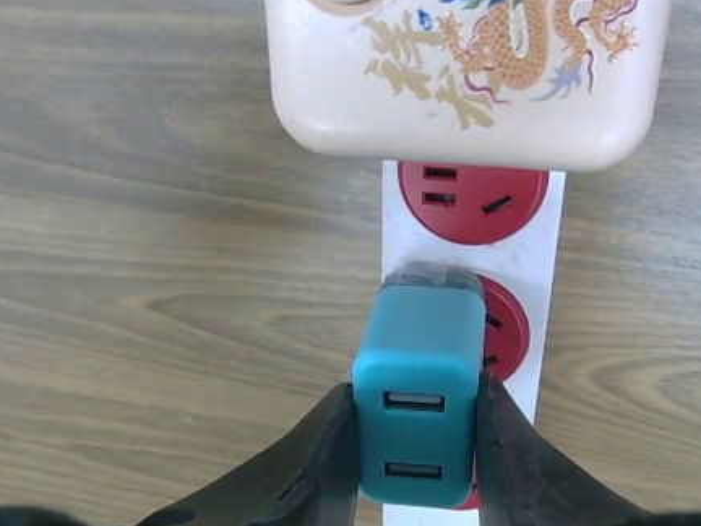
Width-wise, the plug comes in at 25 mm.
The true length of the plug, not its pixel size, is 50 mm.
